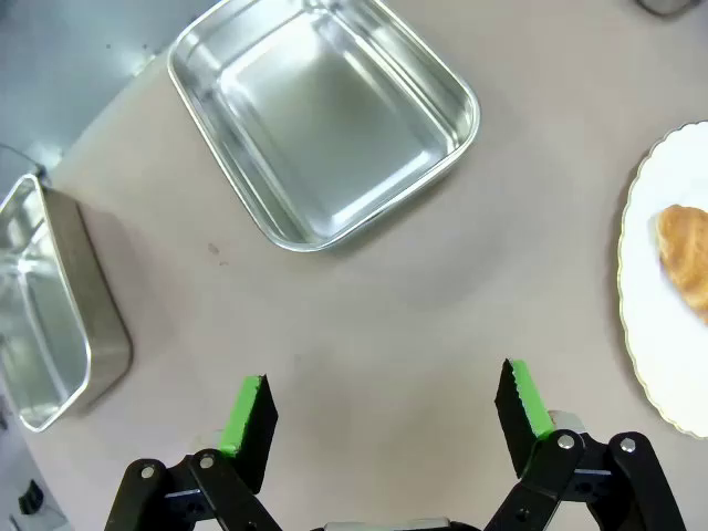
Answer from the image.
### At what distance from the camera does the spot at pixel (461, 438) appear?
The depth is 222 millimetres.

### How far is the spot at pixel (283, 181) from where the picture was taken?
Close to 250 millimetres.

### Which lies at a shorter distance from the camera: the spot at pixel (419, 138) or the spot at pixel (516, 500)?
I'd say the spot at pixel (516, 500).

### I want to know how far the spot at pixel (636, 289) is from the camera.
Looks like 197 millimetres.

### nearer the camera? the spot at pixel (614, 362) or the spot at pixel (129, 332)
The nearer one is the spot at pixel (614, 362).

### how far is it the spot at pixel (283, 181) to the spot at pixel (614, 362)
It comes to 239 millimetres.

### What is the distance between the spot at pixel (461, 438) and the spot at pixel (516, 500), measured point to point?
~162 millimetres

